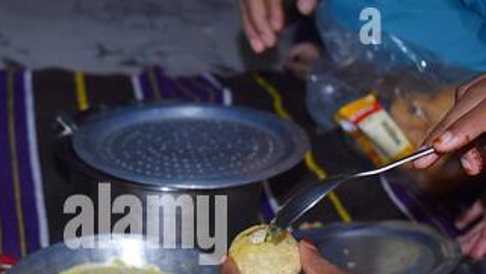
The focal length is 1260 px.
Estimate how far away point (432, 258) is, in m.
1.134
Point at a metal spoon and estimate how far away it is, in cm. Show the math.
Location: (323, 191)
Opposite edges: (268, 226), (430, 147)
Apparent size = √((430 − 268)² + (226 − 147)²) = 180 px
Real size ≈ 13.4 cm
Distance from the camera = focal length × real size ÷ apparent size = 1260 × 13.4 ÷ 180 = 93.8 cm
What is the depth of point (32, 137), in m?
1.408
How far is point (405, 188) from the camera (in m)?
1.329
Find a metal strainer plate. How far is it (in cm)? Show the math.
Location: (191, 144)
Opposite edges: (73, 141), (306, 147)
Apparent size = √((306 − 73)² + (147 − 141)²) = 233 px
Real size ≈ 22.4 cm
Distance from the camera = focal length × real size ÷ apparent size = 1260 × 22.4 ÷ 233 = 121.1 cm
